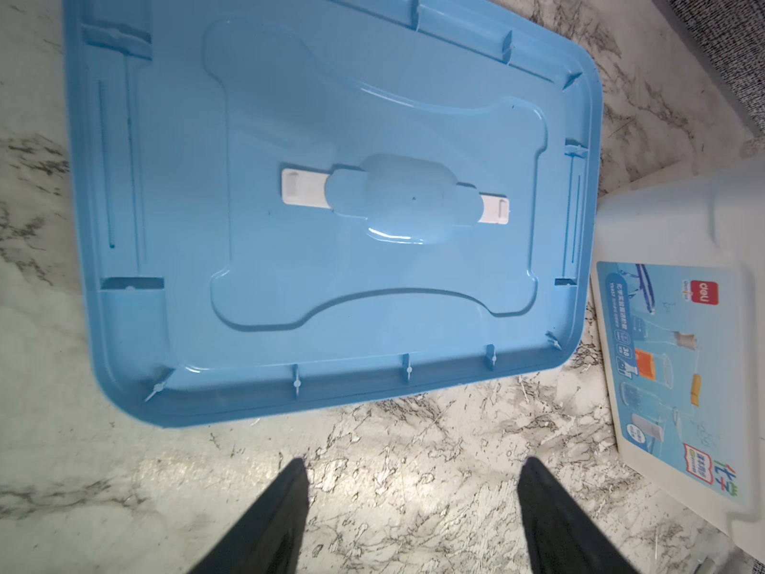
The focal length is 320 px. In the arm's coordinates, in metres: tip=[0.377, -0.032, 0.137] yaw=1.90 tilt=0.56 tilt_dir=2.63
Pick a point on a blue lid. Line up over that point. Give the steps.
Blue lid: pixel (336, 166)
Where the gripper would land: (325, 359)
Error right in the picture ≈ 0.009 m
Error up in the picture ≈ 0.113 m
Picture right, in the arm's axes = (cos(yaw), sin(yaw)) = (cos(1.90), sin(1.90)) = (-0.323, 0.946)
Picture up, in the arm's axes = (-sin(yaw), cos(yaw)) = (-0.946, -0.323)
Move = error right × picture right + error up × picture up = 0.009 × (-0.323, 0.946) + 0.113 × (-0.946, -0.323) = (-0.110, -0.028) m
New position = tip + move = (0.377, -0.032) + (-0.110, -0.028) = (0.267, -0.060) m
Length of the move = √((-0.110)² + (-0.028)²) = 0.114 m
Lined up before the move (within 0.02 m)? 0.114 ≥ 0.02, so no
